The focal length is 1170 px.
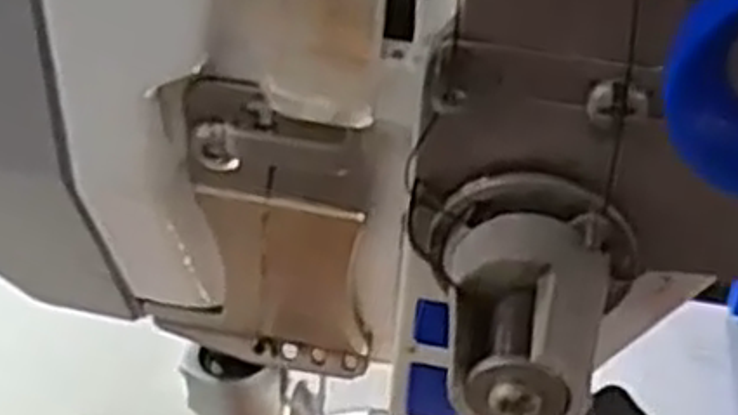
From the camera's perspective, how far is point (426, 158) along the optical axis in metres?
0.165

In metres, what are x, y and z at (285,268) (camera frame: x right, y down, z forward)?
(-0.014, 0.011, 0.203)

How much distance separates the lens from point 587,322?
0.152 meters

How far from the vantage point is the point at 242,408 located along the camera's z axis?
26.4 centimetres

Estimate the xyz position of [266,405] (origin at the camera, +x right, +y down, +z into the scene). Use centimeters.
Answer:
(-2.3, 4.5, 26.6)

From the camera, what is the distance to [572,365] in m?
0.150

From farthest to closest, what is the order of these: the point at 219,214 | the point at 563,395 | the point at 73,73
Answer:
the point at 219,214
the point at 73,73
the point at 563,395

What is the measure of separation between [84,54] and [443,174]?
0.054 metres

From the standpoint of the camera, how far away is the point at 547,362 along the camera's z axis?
147mm

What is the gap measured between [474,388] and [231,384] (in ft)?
0.396

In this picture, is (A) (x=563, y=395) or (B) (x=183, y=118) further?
(B) (x=183, y=118)

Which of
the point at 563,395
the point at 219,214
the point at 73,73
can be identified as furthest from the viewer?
the point at 219,214

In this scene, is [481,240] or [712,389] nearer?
[481,240]

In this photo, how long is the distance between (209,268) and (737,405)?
45.2 centimetres

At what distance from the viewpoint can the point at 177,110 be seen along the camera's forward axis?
0.179 m

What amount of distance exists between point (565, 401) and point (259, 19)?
0.210 ft

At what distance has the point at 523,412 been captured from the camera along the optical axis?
150 millimetres

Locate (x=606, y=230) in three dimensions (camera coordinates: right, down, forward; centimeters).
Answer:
(3.3, 0.3, 16.0)

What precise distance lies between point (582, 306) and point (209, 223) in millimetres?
71

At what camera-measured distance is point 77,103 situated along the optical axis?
17.3 cm

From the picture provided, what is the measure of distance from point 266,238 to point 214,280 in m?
0.019

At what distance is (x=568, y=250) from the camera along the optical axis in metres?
0.156

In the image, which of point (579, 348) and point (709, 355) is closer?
point (579, 348)
